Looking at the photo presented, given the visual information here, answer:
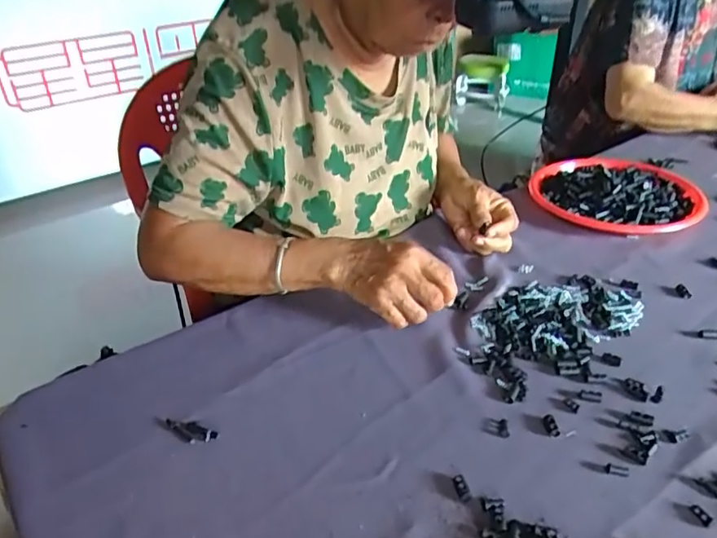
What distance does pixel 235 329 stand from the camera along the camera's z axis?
1.969ft

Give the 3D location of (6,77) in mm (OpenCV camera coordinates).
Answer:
(-1384, -755, 2215)

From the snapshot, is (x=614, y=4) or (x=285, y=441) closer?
(x=285, y=441)

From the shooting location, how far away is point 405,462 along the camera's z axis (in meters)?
0.45

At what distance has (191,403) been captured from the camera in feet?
1.66

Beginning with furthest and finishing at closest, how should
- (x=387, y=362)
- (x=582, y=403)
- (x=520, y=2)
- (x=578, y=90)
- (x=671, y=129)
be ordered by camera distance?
1. (x=578, y=90)
2. (x=671, y=129)
3. (x=387, y=362)
4. (x=582, y=403)
5. (x=520, y=2)

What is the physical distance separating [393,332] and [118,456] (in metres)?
0.28

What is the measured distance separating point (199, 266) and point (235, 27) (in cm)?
25.5

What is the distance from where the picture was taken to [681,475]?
43.7cm

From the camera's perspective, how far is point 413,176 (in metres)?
0.75

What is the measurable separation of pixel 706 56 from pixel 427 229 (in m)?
0.90

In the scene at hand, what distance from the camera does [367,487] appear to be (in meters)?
0.43

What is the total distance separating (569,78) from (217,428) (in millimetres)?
1152

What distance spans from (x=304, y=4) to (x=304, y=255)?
28.9 centimetres

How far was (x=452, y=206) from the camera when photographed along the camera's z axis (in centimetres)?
77.9

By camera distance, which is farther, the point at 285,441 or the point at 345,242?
the point at 345,242

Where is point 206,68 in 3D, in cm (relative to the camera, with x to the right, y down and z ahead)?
(-16.3, -21.5, 60.3)

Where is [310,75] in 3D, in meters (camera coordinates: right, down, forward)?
(-0.054, -0.214, 0.621)

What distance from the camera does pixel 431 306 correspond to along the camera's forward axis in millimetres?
558

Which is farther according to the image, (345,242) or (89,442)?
(345,242)

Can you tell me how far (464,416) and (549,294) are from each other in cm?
21.0

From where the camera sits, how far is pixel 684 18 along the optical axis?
3.676ft

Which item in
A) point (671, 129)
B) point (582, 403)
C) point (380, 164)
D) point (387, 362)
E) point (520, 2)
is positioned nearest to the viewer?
point (520, 2)
